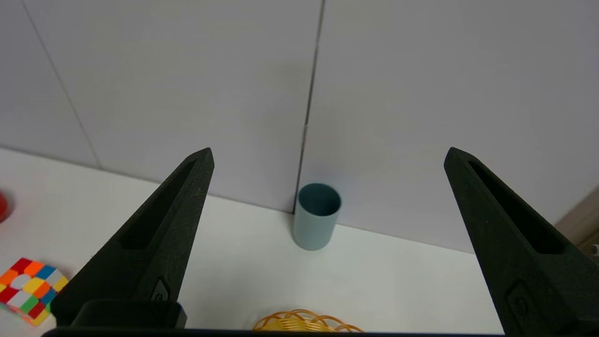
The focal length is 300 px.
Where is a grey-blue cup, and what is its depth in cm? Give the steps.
Location: (319, 199)
Edge pixels: (306, 249), (323, 184)
Size in the image = √((323 − 306)² + (249 − 184)²) = 67 px
Actual size ≈ 11.7 cm
Distance = focal length × actual size ÷ size in the image = 300 × 11.7 ÷ 67 = 52.4 cm
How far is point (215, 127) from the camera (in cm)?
48.8
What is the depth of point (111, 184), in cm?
59.3
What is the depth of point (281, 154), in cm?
49.8
